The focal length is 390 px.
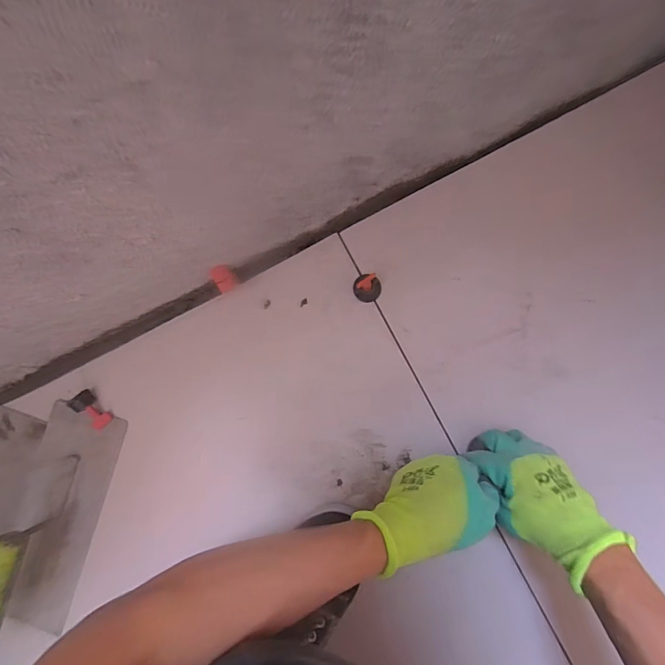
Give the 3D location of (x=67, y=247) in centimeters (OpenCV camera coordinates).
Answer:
(-21.1, -6.8, 31.3)

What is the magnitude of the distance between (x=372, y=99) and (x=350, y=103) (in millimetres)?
23

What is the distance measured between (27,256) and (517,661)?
2.052ft

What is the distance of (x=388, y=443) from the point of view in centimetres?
47.2

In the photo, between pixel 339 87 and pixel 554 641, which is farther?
pixel 554 641

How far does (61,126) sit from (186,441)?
384mm

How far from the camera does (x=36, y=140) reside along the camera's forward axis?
0.720 ft

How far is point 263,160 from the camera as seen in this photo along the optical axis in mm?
320

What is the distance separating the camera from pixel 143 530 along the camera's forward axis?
0.501 m

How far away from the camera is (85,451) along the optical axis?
503 millimetres

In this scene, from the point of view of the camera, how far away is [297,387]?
1.620 feet

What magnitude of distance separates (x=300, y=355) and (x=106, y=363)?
25.4 centimetres

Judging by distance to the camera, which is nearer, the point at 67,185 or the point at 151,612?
the point at 151,612

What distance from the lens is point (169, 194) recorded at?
0.310 metres

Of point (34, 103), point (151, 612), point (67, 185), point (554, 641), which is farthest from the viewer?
point (554, 641)

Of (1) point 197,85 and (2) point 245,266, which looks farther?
(2) point 245,266

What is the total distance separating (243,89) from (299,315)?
0.918 ft

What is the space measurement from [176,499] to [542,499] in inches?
16.56

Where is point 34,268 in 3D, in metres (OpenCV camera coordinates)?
(-0.244, -0.052, 0.322)

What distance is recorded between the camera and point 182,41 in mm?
204

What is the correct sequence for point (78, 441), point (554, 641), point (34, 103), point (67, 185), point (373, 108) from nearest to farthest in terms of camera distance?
point (34, 103)
point (67, 185)
point (373, 108)
point (554, 641)
point (78, 441)

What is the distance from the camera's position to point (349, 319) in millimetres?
486

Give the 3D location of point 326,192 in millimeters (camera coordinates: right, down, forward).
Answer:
(-6, -147, 414)
